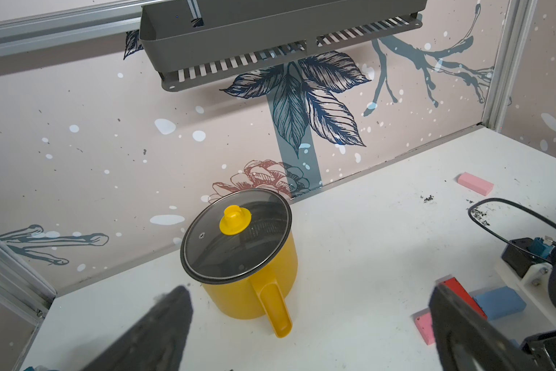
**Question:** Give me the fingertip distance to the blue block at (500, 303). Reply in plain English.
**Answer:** My estimate: 39.5 cm.

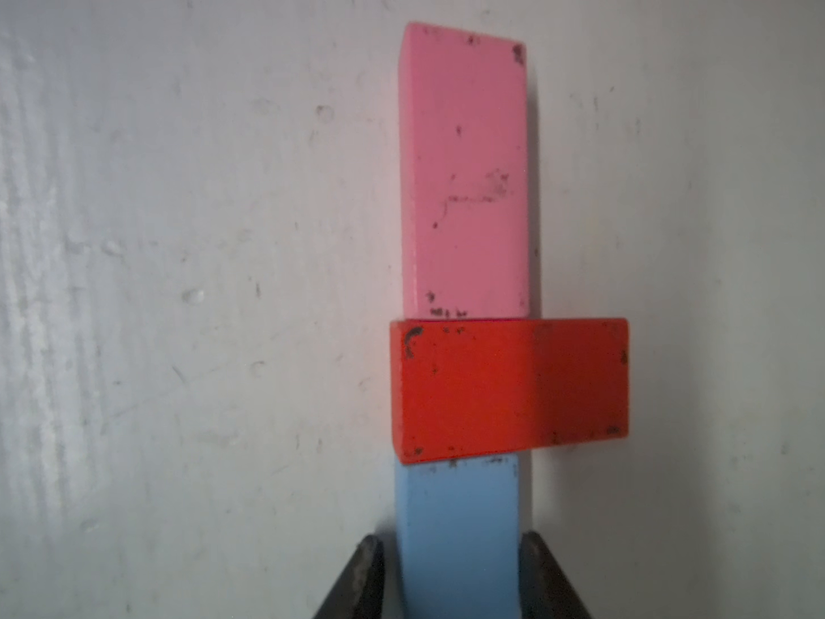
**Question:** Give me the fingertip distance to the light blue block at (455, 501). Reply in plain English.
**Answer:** My estimate: 1.7 cm.

